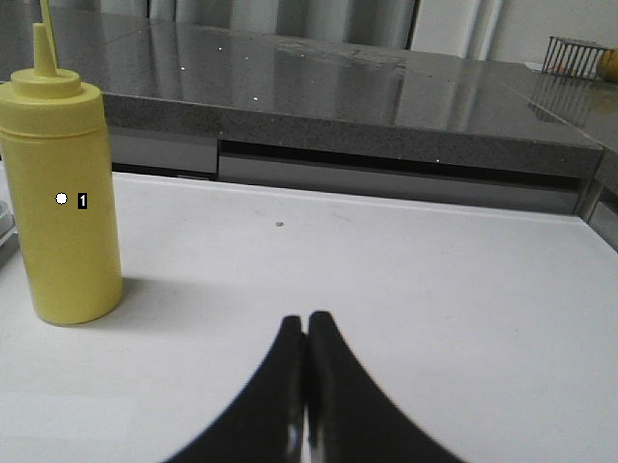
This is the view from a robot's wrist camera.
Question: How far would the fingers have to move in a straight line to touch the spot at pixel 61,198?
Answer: Approx. 23.5 centimeters.

